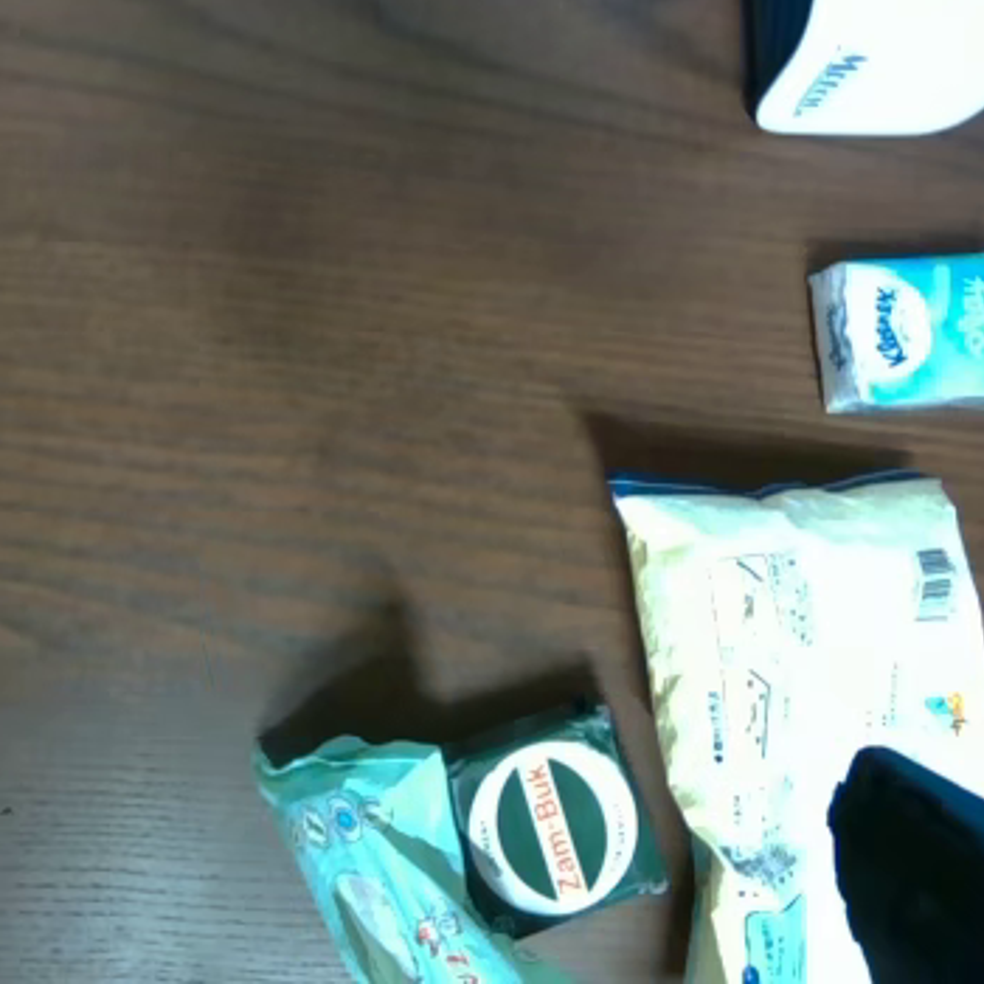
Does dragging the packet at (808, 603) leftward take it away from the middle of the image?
no
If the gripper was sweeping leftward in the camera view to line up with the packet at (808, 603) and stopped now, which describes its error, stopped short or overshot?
overshot
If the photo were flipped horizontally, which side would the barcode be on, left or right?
left
